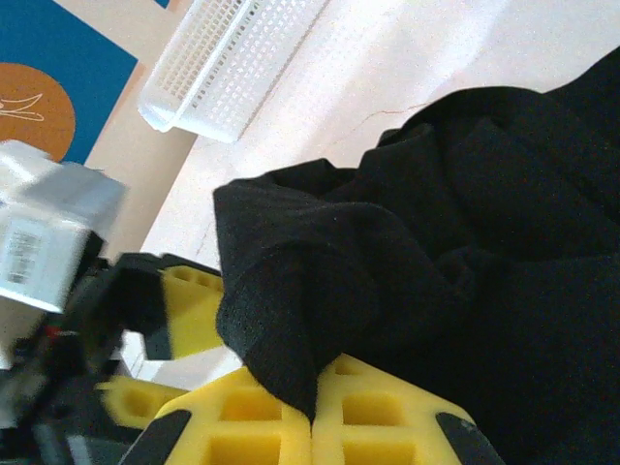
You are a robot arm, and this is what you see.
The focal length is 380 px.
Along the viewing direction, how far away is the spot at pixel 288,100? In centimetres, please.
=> 51.4 centimetres
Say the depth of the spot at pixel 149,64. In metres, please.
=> 0.688 metres
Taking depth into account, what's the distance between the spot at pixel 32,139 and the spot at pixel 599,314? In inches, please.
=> 29.0 inches
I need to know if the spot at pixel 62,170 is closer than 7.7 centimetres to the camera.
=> No
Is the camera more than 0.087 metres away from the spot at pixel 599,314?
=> Yes
